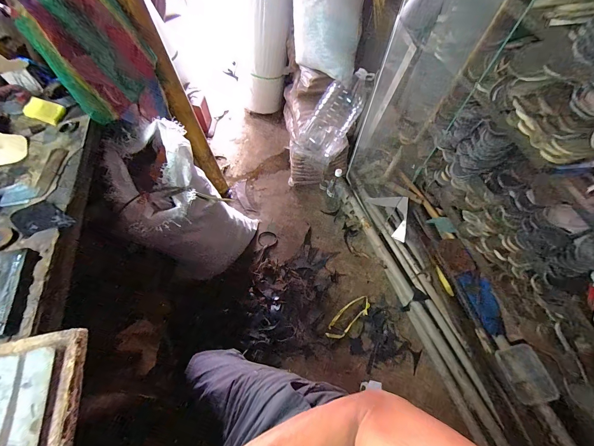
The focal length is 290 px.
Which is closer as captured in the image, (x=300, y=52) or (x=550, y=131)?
(x=550, y=131)

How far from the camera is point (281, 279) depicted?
4.425 feet

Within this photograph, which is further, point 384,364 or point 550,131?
point 384,364

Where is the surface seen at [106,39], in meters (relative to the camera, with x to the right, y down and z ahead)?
(-0.491, -0.472, 0.734)

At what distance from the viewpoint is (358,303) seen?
130.2 cm

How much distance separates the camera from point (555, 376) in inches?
36.92

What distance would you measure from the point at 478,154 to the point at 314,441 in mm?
1036

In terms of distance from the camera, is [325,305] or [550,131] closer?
[550,131]

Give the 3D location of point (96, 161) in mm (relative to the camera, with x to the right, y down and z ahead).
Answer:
(-561, -172, 798)

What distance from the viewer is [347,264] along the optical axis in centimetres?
140.5

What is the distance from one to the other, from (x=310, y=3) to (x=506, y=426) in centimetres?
179.4

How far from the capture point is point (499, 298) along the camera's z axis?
1109 mm

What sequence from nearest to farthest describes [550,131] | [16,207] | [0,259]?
1. [0,259]
2. [16,207]
3. [550,131]

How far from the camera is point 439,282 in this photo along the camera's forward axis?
1209 millimetres

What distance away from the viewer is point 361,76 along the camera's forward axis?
1.334 metres

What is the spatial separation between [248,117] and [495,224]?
160.0 centimetres

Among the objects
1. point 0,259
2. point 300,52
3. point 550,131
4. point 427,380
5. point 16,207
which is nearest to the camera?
point 0,259

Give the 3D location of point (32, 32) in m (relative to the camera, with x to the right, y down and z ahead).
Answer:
(-0.563, -0.405, 0.608)

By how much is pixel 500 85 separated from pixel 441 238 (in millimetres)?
685

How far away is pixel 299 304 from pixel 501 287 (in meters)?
0.806

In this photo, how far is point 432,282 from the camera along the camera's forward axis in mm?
1214

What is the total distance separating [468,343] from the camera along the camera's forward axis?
3.631 ft

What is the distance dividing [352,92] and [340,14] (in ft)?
1.055
